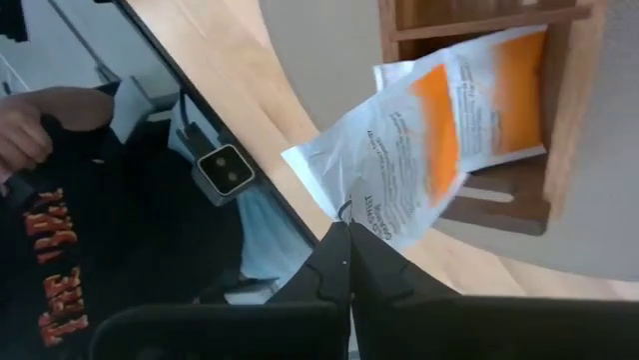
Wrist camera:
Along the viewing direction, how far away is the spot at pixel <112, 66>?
roughly 206.5 centimeters

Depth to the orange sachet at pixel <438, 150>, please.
roughly 13.2 centimeters

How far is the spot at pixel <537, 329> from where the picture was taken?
roughly 3.5 centimeters

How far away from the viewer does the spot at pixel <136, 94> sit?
roughly 77.2 centimeters

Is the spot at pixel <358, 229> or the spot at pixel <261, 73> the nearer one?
the spot at pixel <358, 229>

